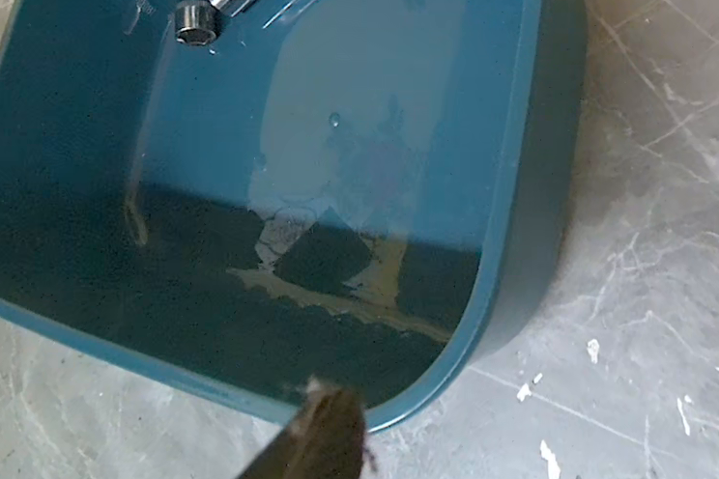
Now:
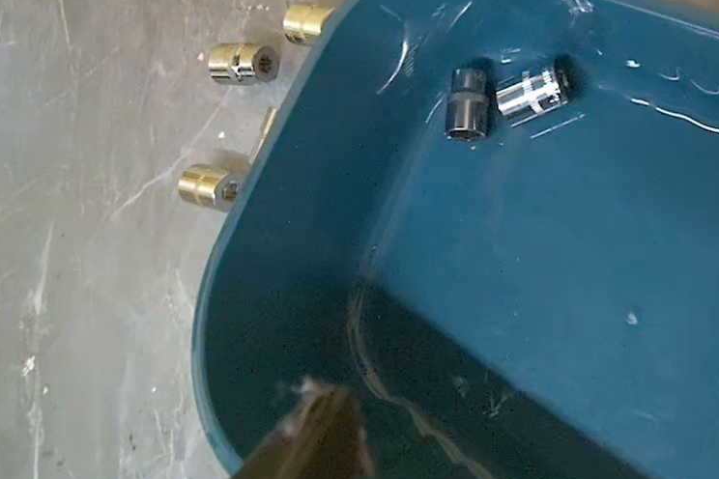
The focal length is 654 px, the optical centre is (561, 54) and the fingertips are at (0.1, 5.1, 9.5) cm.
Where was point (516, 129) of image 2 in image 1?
[236, 19]
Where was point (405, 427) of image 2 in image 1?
[200, 274]
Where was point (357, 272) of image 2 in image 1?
[128, 178]
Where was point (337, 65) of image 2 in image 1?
out of view
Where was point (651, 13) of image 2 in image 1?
out of view
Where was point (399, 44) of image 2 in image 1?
out of view
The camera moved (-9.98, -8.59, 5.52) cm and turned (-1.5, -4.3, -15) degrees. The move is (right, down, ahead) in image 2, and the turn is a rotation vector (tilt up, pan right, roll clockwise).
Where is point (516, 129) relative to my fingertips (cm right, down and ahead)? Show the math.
In image 1: (236, 19)
Lens distortion: small
Corrected for the turn = (236, 19) rotated by (1.5, 4.3, 15) degrees = (315, -71)
Disparity in x = 315 − 516 = -201 px
Pixels from centre = 315 − 561 = -246 px
Depth = (focal length × move right − pixels from centre × move ahead) ÷ disparity = (654 × (-9.98) − (-246) × 5.52) ÷ (-201) = (-6526.92 − (-1357.92)) ÷ (-201) = -5169 ÷ (-201) = 25.7 cm
Right of the camera ≈ -1.8 cm
Down from the camera ≈ 2.8 cm
Offset = (right, down, depth) − fingertips = (-1.8, 2.8, 25.7) − (0.1, 5.1, 9.5) = (-1.9, -2.3, 16.2) cm
Is that point where the fingertips would close? no
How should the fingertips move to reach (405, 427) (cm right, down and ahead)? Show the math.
In image 1: (200, 274)
Lens distortion: small
Corrected for the turn = (200, 274) rotated by (1.5, 4.3, 15) degrees = (223, 157)
Disparity in y = 157 − 427 = -270 px
Pixels from centre = 157 − 54 = 103 px
Depth = (focal length × move down − pixels from centre × move ahead) ÷ disparity = (654 × (-8.59) − 103 × 5.52) ÷ (-270) = (-5617.86 − 568.56) ÷ (-270) = -6186.42 ÷ (-270) = 22.9 cm
Right of the camera ≈ -5.5 cm
Down from the camera ≈ 12.2 cm
Offset = (right, down, depth) − fingertips = (-5.5, 12.2, 22.9) − (0.1, 5.1, 9.5) = (-5.6, 7.1, 13.4) cm
Is that point where the fingertips would close? no
